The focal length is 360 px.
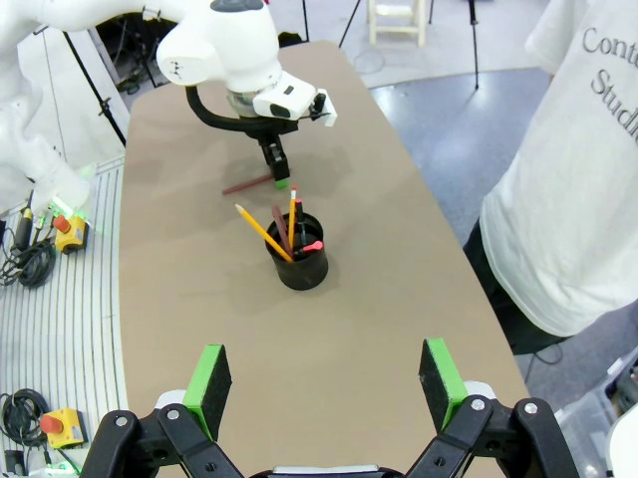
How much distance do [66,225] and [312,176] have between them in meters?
0.644

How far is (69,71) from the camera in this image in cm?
125.1

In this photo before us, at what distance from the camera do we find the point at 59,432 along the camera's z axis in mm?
522

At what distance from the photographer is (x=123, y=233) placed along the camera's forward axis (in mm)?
660

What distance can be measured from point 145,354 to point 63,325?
38.6 cm

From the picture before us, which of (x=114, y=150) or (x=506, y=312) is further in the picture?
(x=114, y=150)

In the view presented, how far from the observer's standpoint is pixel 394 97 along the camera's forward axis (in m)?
2.183

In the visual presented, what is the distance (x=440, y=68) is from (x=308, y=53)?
1.867 metres

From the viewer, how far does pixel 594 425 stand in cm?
101.5

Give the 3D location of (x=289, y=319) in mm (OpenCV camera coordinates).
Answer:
(-45, 107, 546)

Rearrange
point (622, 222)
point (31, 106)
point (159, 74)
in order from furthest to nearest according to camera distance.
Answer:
1. point (159, 74)
2. point (31, 106)
3. point (622, 222)

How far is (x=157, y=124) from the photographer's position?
32.08 inches

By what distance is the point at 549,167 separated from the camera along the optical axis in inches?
17.64

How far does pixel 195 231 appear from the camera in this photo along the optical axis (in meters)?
0.642

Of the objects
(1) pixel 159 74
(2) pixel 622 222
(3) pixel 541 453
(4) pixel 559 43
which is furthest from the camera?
(1) pixel 159 74

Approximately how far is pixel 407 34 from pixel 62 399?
3.178 m

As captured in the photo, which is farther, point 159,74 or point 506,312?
point 159,74

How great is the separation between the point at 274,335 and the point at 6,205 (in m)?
1.586

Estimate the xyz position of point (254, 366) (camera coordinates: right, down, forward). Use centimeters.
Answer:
(-9.5, 17.5, 51.3)

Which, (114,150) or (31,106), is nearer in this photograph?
(31,106)

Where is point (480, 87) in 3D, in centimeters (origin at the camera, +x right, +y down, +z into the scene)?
(113.7, -113.8, 219.2)

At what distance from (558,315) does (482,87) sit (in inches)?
86.78

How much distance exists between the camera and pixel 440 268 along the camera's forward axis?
562mm
